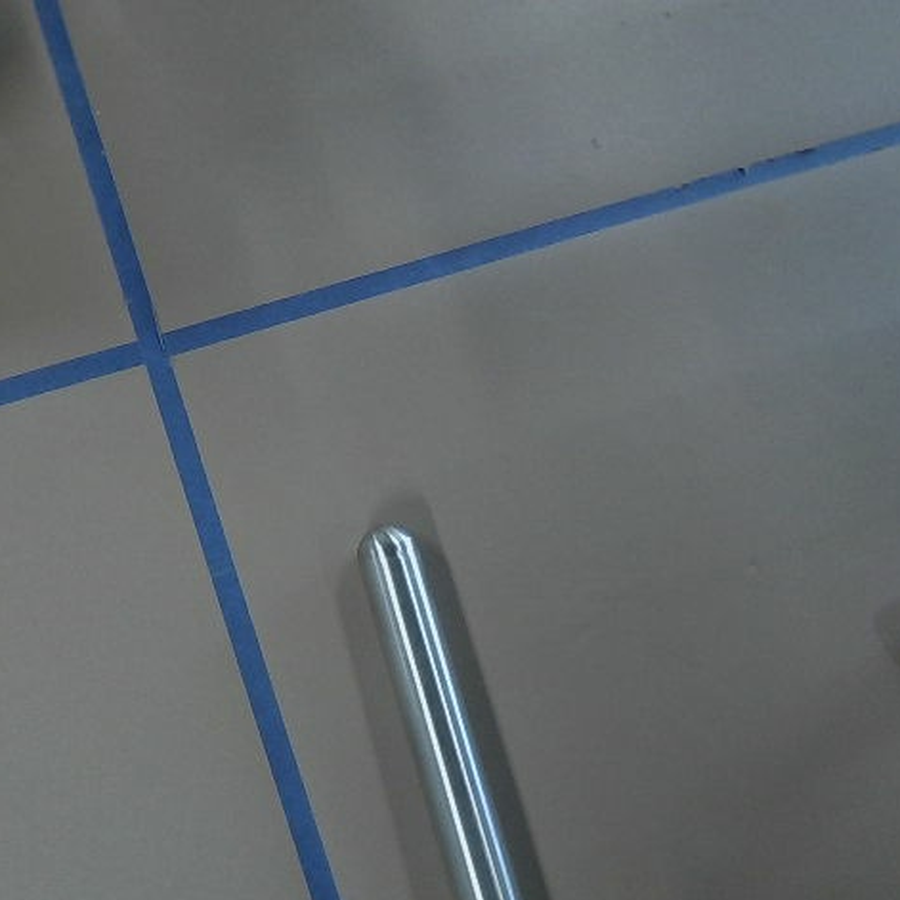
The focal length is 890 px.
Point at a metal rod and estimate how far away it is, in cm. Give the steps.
Location: (390, 562)
Opposite edges: (411, 734), (468, 717)
Span in pixels = √((468 - 411)² + (734 - 717)²) = 59 px
Real span ≈ 2.2 cm
Distance = focal length · real span / span in pixels = 890 · 2.2 / 59 = 33.2 cm
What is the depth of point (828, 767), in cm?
36.1
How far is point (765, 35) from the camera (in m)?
0.399
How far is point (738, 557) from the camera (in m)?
0.368
